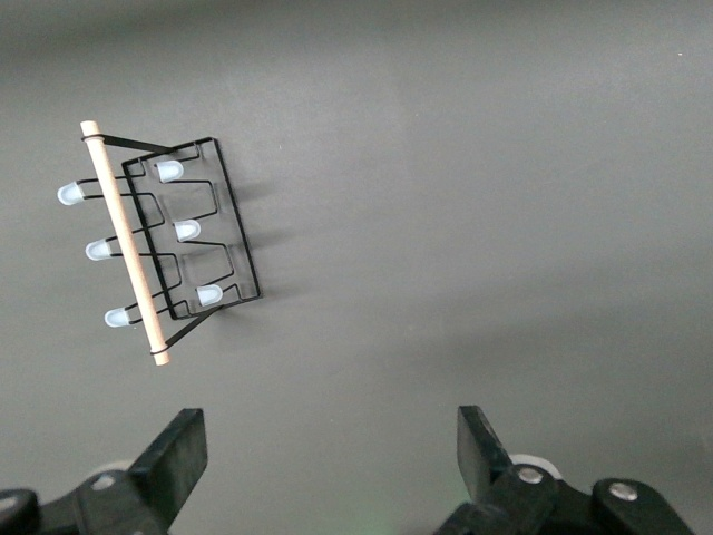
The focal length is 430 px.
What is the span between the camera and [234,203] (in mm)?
596

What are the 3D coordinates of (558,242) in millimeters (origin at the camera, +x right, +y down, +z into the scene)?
(279, -42, 603)

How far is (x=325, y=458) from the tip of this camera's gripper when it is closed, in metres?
0.55

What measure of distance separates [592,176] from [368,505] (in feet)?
1.93

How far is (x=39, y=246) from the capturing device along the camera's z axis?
61.0 centimetres

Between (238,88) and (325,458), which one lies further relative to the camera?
(325,458)

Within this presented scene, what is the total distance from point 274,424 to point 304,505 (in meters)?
0.14

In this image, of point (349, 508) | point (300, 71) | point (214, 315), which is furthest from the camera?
point (349, 508)

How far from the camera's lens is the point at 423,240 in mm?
604

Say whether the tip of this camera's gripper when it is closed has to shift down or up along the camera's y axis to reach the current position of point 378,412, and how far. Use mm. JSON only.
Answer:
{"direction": "down", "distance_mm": 148}

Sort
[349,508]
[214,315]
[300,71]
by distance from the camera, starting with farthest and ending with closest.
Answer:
[349,508] > [214,315] > [300,71]

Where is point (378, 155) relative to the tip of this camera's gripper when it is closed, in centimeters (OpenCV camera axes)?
(3.5, -22.1, 42.1)

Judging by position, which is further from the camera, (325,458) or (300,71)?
(325,458)

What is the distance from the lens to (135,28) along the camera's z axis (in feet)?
1.84

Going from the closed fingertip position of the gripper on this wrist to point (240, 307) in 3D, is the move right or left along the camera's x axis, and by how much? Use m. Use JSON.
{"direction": "left", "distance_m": 0.162}

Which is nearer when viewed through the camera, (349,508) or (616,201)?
(616,201)

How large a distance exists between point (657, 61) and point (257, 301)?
24.71 inches

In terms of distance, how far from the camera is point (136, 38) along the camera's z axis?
56.4 cm

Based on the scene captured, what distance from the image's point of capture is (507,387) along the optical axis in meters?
0.64

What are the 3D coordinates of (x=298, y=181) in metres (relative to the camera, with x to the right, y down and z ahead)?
(-0.085, -0.125, 0.592)

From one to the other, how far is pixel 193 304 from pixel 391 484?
40.6 cm

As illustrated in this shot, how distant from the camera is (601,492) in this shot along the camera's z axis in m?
0.10

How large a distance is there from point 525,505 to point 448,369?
1.826ft

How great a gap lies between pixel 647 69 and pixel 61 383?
938 mm

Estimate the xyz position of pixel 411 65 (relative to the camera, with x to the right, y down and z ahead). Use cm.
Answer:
(6.8, -27.3, 56.6)

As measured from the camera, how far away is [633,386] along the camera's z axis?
636mm

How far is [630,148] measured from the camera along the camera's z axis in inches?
22.87
